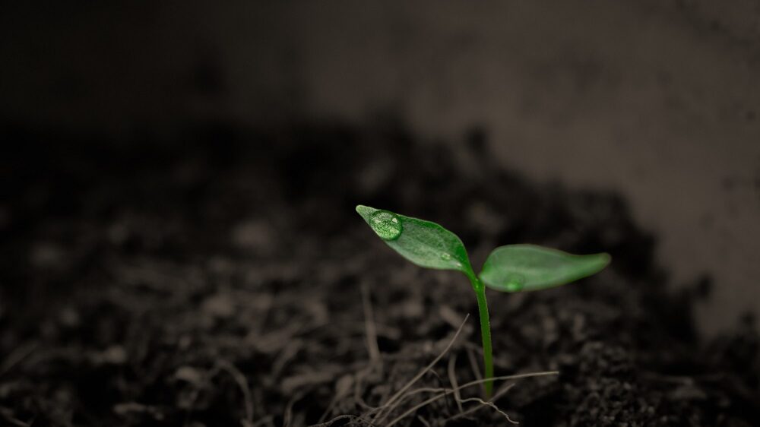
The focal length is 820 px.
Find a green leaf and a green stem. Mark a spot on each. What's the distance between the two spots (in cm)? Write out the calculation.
Green leaf: at (537, 267), depth ~ 12.6 cm
Green stem: at (484, 331), depth ~ 13.4 cm
Gap across the image ~ 1.3 cm
Depth gap = 13.4 - 12.6 = 0.8 cm
Distance = sqrt(gap across the image**2 + depth gap**2) = sqrt(1.3**2 + 0.8**2) = 1.5 cm
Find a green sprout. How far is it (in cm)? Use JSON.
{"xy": [493, 270], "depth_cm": 12.7}
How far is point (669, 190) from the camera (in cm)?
16.3
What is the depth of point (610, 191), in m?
0.176
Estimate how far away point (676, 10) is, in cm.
15.2
